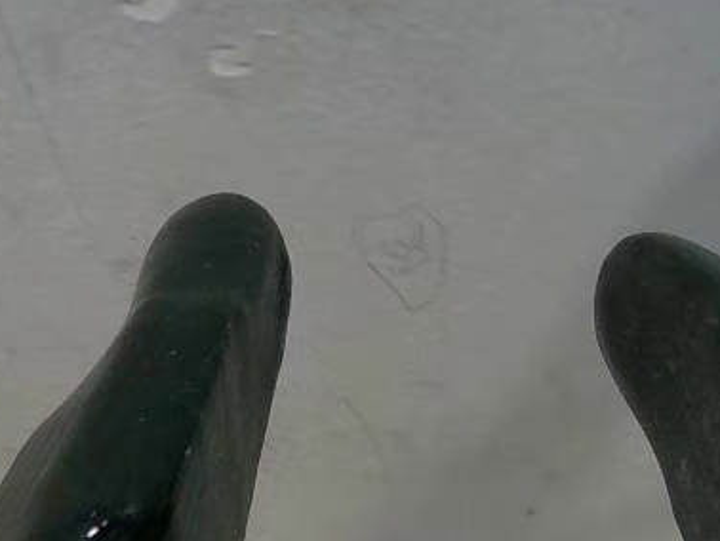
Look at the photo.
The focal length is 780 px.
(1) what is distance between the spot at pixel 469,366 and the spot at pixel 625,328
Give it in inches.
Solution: 8 in
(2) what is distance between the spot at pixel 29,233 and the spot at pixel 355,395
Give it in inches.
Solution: 5 in
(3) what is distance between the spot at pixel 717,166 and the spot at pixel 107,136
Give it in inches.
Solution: 7 in
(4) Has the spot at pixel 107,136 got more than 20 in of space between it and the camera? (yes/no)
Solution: No
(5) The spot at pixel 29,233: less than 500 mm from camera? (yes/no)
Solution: Yes
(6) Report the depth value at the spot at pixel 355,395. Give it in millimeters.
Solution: 303 mm
